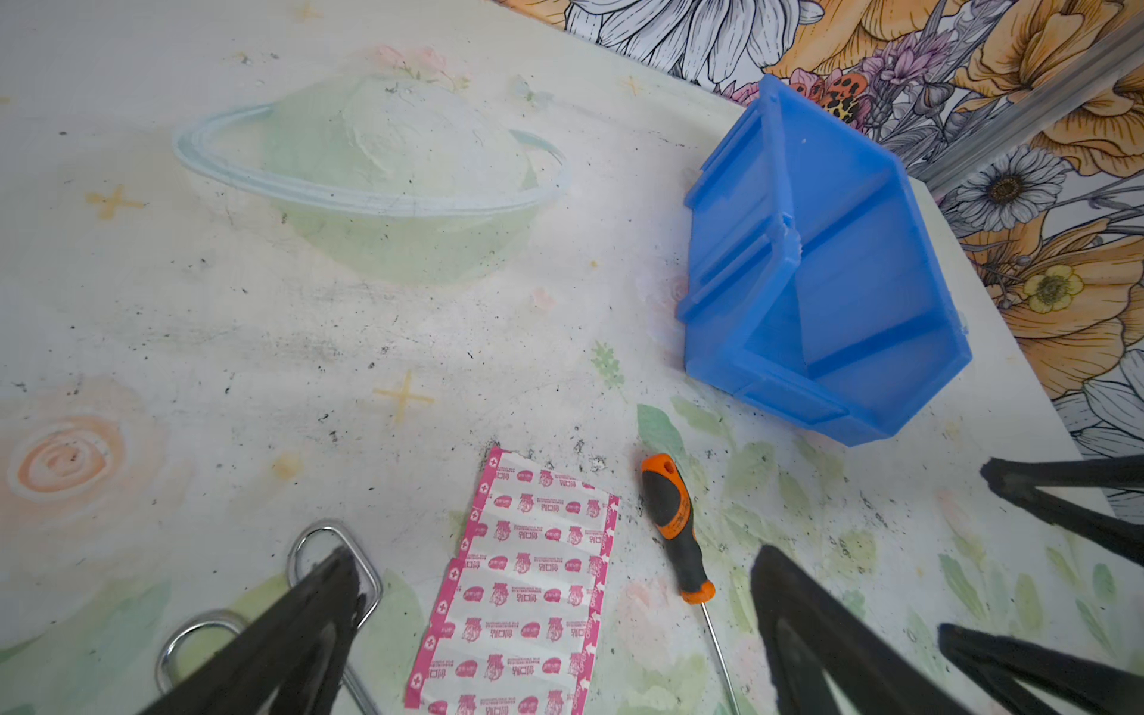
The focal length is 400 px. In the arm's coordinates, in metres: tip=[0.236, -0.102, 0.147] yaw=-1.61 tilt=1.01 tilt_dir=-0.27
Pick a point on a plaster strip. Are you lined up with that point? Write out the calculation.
Plaster strip: at (532, 619)
Where the gripper would land if lowered straight down: (462, 582)
Gap right in the image ≈ 0.039 m
Gap up in the image ≈ -0.016 m
Image right, in the arm's axes = (cos(yaw), sin(yaw)) = (cos(-1.61), sin(-1.61)) = (-0.039, -0.999)
Image up, in the arm's axes = (-sin(yaw), cos(yaw)) = (0.999, -0.039)
Move = gap right × image right + gap up × image up = 0.039 × (-0.039, -0.999) + (-0.016) × (0.999, -0.039) = (-0.018, -0.038) m
Goal = tip + move = (0.236, -0.102) + (-0.018, -0.038) = (0.218, -0.140) m
Length of the move = √((-0.018)² + (-0.038)²) = 0.042 m
Lined up (within 0.02 m)? 0.042 ≥ 0.02, so no
